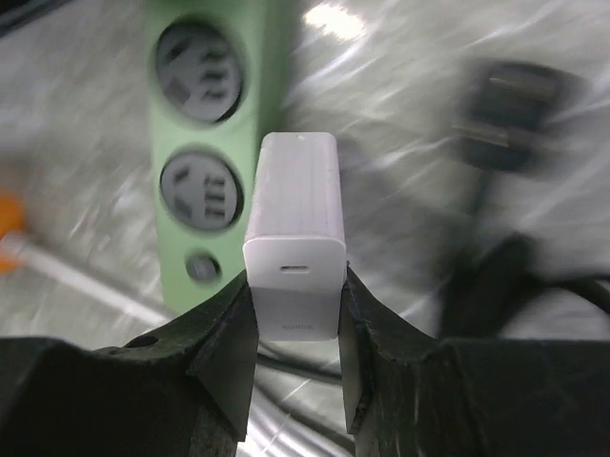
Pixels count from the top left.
* **the white plug block est. width:** 2.7 cm
* **farther of the white plug block and the green power strip:** The green power strip
* **the white plug block measured length:** 7.5 cm
